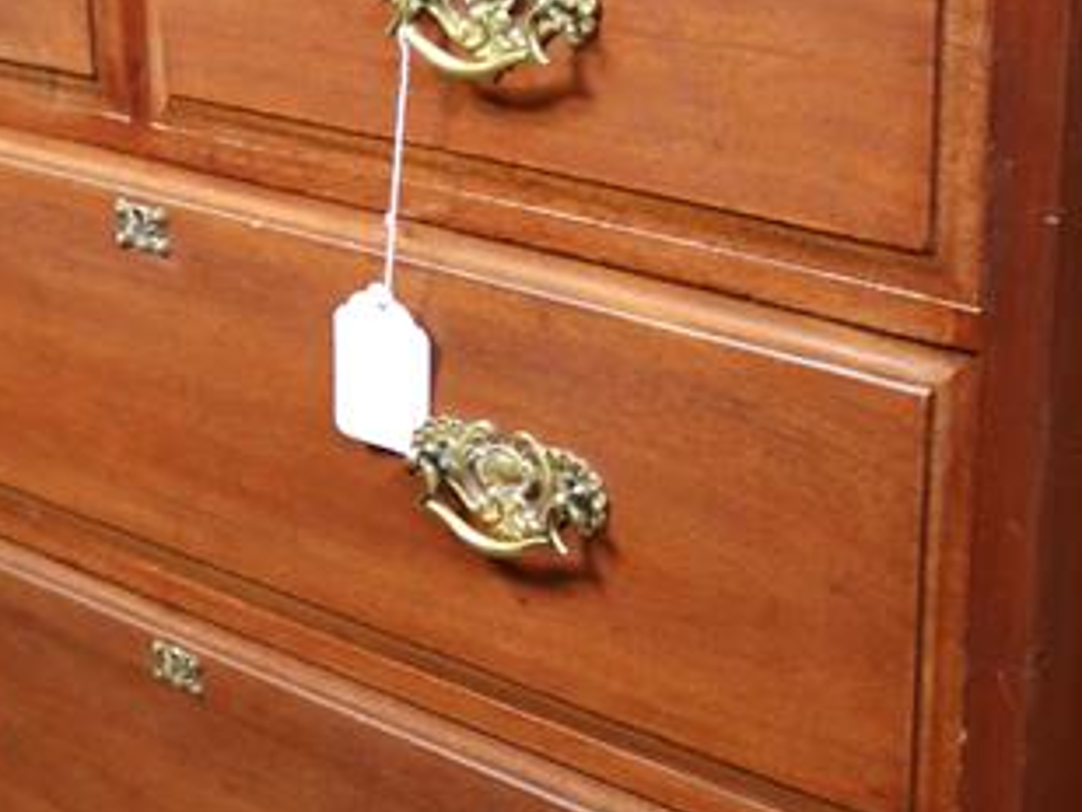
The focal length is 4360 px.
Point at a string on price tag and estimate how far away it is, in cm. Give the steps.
Position in the image: (383, 327)
Edges: (376, 446), (400, 40)
Span in pixels = √((400 - 376)² + (446 - 40)²) = 407 px
Actual span ≈ 18.4 cm
Depth = focal length · actual span / span in pixels = 4360 · 18.4 / 407 = 197.1 cm
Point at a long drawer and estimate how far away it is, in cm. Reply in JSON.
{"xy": [253, 467], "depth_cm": 209.0}
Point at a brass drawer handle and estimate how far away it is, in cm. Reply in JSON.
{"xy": [484, 1], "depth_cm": 185.7}
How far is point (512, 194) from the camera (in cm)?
189.8
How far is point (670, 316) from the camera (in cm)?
185.1
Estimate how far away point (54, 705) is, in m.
2.300
